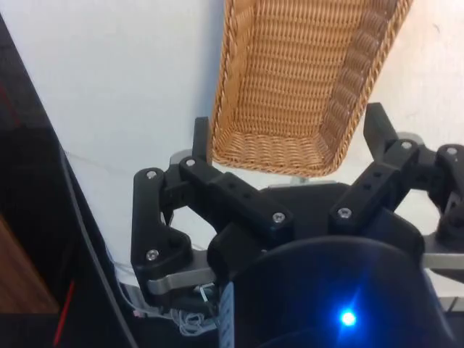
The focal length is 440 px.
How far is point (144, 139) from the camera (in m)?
0.682
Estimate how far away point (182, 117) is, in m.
0.651
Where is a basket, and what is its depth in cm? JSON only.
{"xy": [301, 61], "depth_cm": 56.6}
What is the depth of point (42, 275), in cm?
119.0
